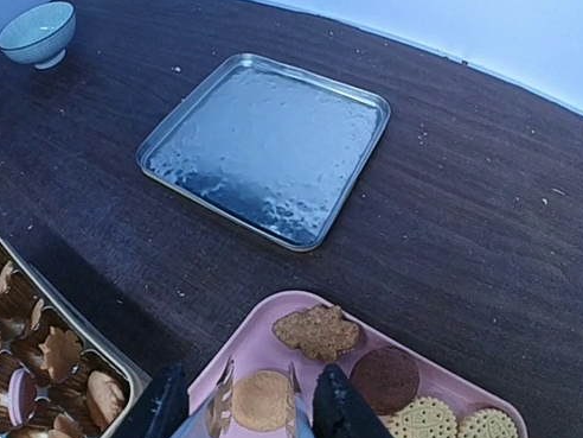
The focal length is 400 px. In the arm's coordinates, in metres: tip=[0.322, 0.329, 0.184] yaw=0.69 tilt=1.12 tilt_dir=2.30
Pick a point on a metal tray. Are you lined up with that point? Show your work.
Metal tray: pixel (268, 145)
Spot straight below the gripper: (273, 425)
Error right in the picture ≈ 0.007 m
Error up in the picture ≈ 0.233 m
Picture right, in the arm's axes = (cos(yaw), sin(yaw)) = (cos(0.69), sin(0.69)) = (0.771, 0.637)
Picture up, in the arm's axes = (-sin(yaw), cos(yaw)) = (-0.637, 0.771)
Move = error right × picture right + error up × picture up = 0.007 × (0.771, 0.637) + 0.233 × (-0.637, 0.771) = (-0.143, 0.184) m
Target = tip + move = (0.322, 0.329) + (-0.143, 0.184) = (0.179, 0.513) m
Length of the move = √((-0.143)² + 0.184²) = 0.233 m
Lined up (within 0.02 m)? 0.233 ≥ 0.02, so no
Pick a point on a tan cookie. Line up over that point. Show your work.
Tan cookie: pixel (318, 330)
Spot straight below the gripper: (273, 425)
Error right in the picture ≈ 0.032 m
Error up in the picture ≈ 0.059 m
Picture right, in the arm's axes = (cos(yaw), sin(yaw)) = (cos(0.69), sin(0.69)) = (0.771, 0.637)
Picture up, in the arm's axes = (-sin(yaw), cos(yaw)) = (-0.637, 0.771)
Move = error right × picture right + error up × picture up = 0.032 × (0.771, 0.637) + 0.059 × (-0.637, 0.771) = (-0.013, 0.066) m
Target = tip + move = (0.322, 0.329) + (-0.013, 0.066) = (0.309, 0.395) m
Length of the move = √((-0.013)² + 0.066²) = 0.067 m
Lined up to begin with (within 0.02 m)? 0.067 ≥ 0.02, so no
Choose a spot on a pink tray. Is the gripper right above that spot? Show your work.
Pink tray: pixel (255, 348)
Spot straight below the gripper: (273, 425)
Error right in the picture ≈ -0.009 m
Error up in the picture ≈ 0.053 m
Picture right, in the arm's axes = (cos(yaw), sin(yaw)) = (cos(0.69), sin(0.69)) = (0.771, 0.637)
Picture up, in the arm's axes = (-sin(yaw), cos(yaw)) = (-0.637, 0.771)
Move = error right × picture right + error up × picture up = -0.009 × (0.771, 0.637) + 0.053 × (-0.637, 0.771) = (-0.041, 0.035) m
Target = tip + move = (0.322, 0.329) + (-0.041, 0.035) = (0.281, 0.364) m
Length of the move = √((-0.041)² + 0.035²) = 0.054 m
Lined up (within 0.02 m)? 0.054 ≥ 0.02, so no
